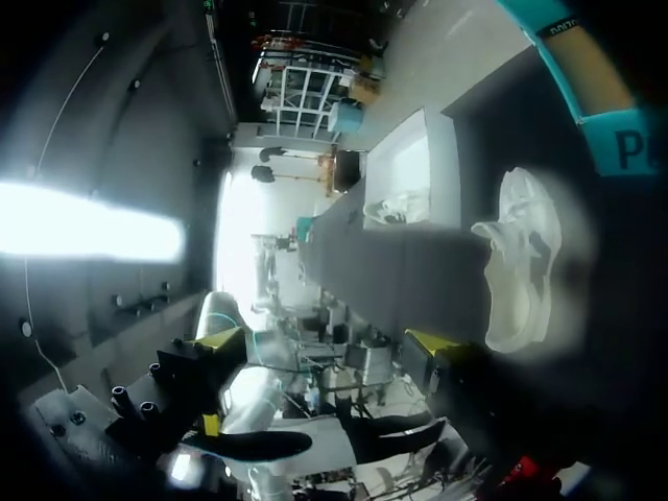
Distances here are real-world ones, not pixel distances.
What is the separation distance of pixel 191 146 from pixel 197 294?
3.062 m

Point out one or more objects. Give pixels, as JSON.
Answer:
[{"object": "shoe", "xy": [522, 262]}, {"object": "teal shoebox", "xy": [585, 94]}]

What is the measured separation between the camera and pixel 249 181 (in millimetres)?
4438

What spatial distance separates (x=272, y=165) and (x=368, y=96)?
2.681 m

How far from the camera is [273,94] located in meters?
3.281

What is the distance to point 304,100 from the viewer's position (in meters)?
3.452

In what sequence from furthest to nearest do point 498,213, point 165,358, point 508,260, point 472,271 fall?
1. point 472,271
2. point 498,213
3. point 508,260
4. point 165,358

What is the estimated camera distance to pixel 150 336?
92.75 inches

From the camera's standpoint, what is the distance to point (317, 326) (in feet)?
12.636

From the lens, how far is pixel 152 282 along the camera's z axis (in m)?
2.833

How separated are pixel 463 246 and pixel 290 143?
4.898m

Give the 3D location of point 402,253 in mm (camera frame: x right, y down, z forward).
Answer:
(245, 4, 692)

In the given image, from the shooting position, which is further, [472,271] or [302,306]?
[302,306]

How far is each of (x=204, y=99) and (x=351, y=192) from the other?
3703mm

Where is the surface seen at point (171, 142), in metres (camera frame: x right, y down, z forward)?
(-2.487, -1.749, 2.553)

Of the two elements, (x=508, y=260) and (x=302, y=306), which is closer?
(x=508, y=260)

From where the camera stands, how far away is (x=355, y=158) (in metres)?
1.484

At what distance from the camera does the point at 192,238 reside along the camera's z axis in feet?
13.669
